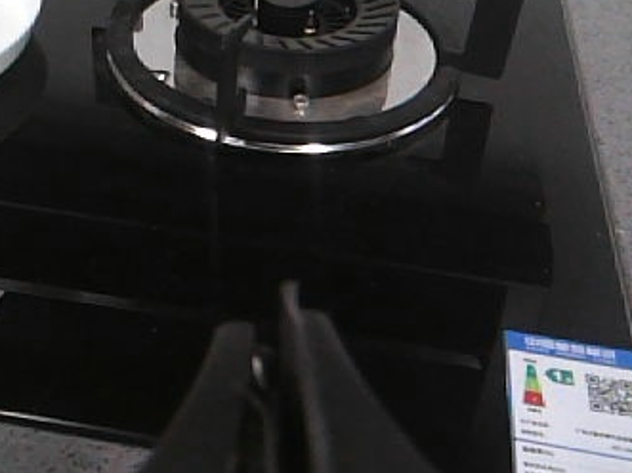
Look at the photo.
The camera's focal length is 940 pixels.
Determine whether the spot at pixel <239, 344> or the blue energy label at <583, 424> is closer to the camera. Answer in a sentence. Of the two, the spot at pixel <239, 344> and the blue energy label at <583, 424>, the one nearest the camera is the spot at pixel <239, 344>.
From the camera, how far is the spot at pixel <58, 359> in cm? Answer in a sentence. From where the picture was taken, the spot at pixel <58, 359> is about 31.3 centimeters away.
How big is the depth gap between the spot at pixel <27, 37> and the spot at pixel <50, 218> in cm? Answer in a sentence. Seen from the camera, the spot at pixel <27, 37> lies further off than the spot at pixel <50, 218> by about 7.2 centimeters.
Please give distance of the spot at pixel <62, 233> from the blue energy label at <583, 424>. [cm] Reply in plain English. Straight-line distance, the spot at pixel <62, 233> to the blue energy label at <583, 424>: 19.6 centimeters.
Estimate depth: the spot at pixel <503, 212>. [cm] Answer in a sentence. As far as I can tell, the spot at pixel <503, 212> is 39.6 centimeters from the camera.
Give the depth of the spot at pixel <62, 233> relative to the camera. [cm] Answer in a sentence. From the viewpoint of this photo, the spot at pixel <62, 233> is 35.7 centimeters away.
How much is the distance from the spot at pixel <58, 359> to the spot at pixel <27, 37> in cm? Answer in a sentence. The vector from the spot at pixel <58, 359> to the spot at pixel <27, 37> has a length of 19.0 centimeters.
